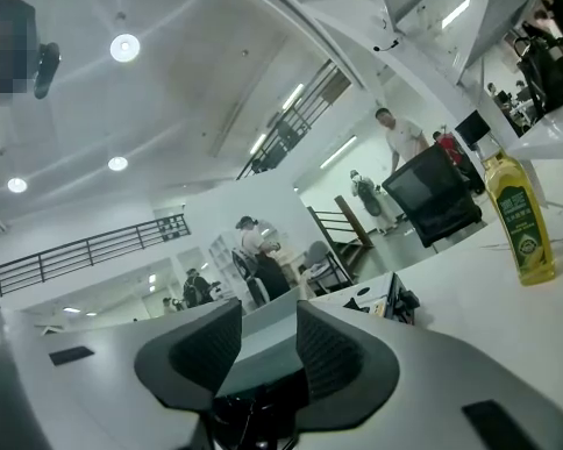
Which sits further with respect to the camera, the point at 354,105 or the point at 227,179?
the point at 227,179

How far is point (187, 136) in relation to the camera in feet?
16.456

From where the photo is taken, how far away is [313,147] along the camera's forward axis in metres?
3.968

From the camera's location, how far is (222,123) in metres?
5.444

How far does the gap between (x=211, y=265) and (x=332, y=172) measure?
404.5cm

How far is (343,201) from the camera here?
346.4 centimetres

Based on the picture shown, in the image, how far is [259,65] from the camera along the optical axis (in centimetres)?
411.6

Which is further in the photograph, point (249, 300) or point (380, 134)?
point (380, 134)

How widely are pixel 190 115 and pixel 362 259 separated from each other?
6.001 metres

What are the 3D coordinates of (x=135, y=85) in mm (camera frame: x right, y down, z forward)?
(-3428, -3242, 2641)

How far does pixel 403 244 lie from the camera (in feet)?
9.373

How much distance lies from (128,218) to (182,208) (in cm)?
188.0

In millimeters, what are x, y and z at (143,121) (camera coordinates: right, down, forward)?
(-3772, -2794, 3568)

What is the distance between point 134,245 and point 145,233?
542 mm

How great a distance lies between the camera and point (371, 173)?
3.956 m

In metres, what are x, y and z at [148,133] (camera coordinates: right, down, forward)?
(-3.867, -2.629, 3.947)

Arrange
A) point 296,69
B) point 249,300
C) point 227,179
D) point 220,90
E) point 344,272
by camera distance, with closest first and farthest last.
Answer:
1. point 344,272
2. point 249,300
3. point 220,90
4. point 296,69
5. point 227,179

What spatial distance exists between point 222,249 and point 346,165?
3685 millimetres

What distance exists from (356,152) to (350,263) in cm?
284.1

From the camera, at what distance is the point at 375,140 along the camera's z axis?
12.271 feet

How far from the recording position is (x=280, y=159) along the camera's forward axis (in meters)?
4.517

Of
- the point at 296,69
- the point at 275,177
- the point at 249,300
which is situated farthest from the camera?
the point at 296,69

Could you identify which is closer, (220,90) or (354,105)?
(354,105)
